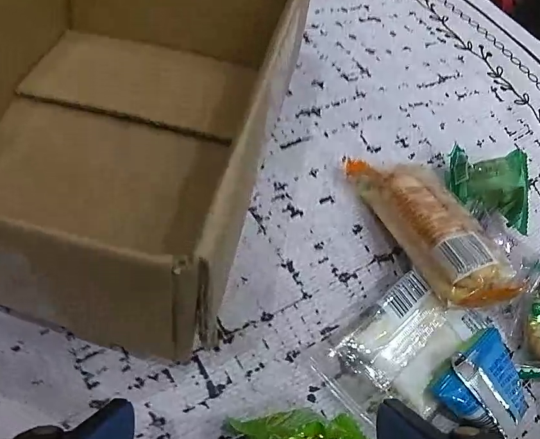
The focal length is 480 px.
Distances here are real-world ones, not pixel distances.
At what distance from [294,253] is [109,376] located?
10.4 cm

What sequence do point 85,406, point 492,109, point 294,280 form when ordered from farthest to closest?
1. point 492,109
2. point 294,280
3. point 85,406

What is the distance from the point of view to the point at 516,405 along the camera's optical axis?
180 mm

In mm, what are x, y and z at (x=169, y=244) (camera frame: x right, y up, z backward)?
(-46, -11, -217)

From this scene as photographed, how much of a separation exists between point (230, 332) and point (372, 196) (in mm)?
99

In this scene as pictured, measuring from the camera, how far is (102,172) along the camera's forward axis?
231mm

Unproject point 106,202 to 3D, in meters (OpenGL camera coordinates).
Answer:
(-0.079, 0.010, -0.222)

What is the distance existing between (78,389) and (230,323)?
0.07 meters

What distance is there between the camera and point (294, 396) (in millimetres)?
194

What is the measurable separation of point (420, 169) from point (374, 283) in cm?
6.5

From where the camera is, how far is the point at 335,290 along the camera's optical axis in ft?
0.73

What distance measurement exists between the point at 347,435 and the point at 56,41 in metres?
0.28

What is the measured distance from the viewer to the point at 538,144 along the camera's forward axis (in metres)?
0.32

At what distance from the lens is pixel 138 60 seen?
10.94 inches

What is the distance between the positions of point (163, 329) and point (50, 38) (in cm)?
22.3

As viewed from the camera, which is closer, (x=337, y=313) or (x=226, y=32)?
(x=337, y=313)

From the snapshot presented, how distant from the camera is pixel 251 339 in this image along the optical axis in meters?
0.20

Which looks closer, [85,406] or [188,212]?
[85,406]

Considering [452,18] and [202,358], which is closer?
[202,358]

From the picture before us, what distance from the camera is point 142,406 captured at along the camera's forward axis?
181 millimetres

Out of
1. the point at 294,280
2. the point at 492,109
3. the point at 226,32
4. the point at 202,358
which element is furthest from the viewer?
the point at 492,109

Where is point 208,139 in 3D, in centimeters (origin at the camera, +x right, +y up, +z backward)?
(-3.3, 4.3, -25.4)

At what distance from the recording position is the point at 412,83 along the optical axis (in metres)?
0.32
